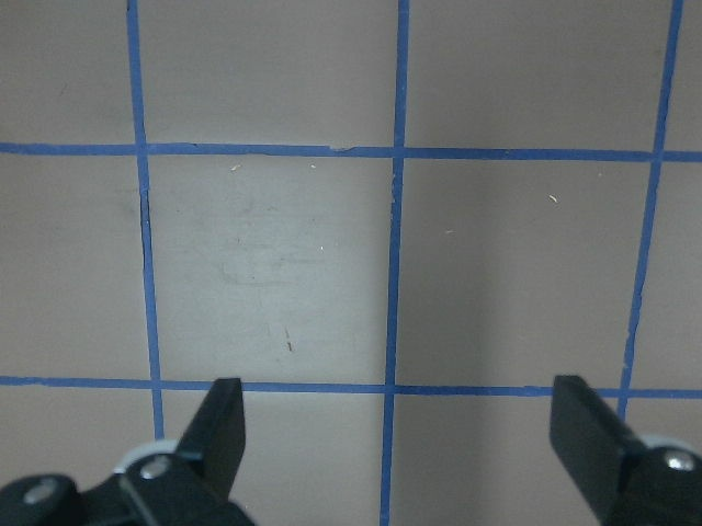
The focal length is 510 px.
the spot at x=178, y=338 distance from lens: 518 mm.
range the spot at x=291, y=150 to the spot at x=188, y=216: 118 mm.
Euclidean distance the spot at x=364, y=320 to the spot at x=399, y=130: 187 mm.
